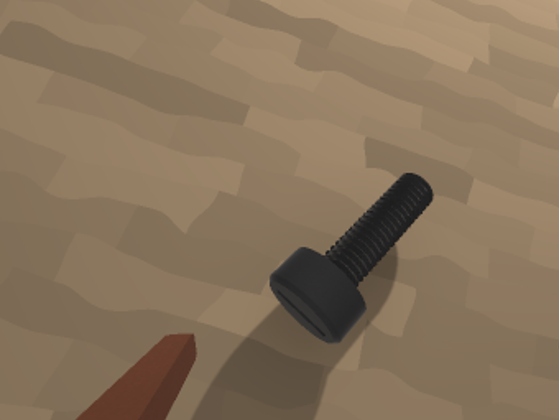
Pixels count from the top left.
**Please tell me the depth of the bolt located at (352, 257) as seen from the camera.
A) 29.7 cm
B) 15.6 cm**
B

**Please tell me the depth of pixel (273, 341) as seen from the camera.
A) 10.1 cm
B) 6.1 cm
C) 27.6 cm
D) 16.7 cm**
D

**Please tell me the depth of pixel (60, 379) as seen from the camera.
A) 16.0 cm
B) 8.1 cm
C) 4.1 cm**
A

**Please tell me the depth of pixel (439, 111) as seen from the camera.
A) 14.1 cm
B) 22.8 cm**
B

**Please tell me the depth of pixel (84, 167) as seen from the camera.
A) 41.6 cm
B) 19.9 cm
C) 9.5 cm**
B

